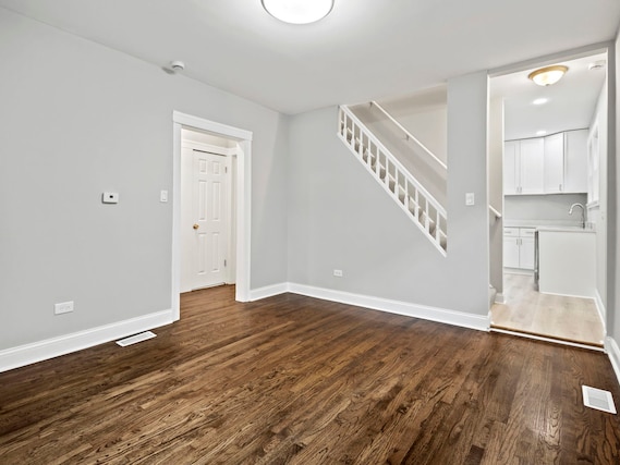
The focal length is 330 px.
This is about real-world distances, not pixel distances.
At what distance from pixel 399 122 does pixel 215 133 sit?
2.79 metres

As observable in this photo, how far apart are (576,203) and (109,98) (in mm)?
7609

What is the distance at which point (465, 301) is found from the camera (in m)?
3.49

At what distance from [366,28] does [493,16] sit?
94cm

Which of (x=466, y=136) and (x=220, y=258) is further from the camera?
(x=220, y=258)

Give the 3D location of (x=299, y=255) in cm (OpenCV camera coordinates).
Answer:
(-16, 34, 495)

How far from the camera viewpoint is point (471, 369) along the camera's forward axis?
2476 mm

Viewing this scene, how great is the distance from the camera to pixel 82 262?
9.41 feet

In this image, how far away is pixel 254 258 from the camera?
179 inches

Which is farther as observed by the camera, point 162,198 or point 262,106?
point 262,106

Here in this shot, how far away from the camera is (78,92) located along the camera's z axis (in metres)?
2.83

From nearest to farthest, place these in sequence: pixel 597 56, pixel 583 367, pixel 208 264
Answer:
pixel 583 367, pixel 597 56, pixel 208 264

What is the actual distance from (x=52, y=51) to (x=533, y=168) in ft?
24.4

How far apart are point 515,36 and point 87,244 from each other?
4049 mm

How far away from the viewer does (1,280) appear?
96.5 inches

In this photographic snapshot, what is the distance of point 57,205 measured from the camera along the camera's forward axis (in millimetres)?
2715

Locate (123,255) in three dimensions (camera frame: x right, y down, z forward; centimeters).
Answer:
(-177, 22, 315)

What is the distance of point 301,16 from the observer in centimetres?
233

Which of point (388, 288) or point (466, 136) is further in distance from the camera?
point (388, 288)

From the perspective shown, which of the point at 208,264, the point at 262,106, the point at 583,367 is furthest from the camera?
the point at 208,264

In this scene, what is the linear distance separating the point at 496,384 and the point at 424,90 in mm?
3481

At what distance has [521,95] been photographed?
13.7 ft

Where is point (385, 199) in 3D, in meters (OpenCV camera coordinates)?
(0.94, -0.41, 4.11)
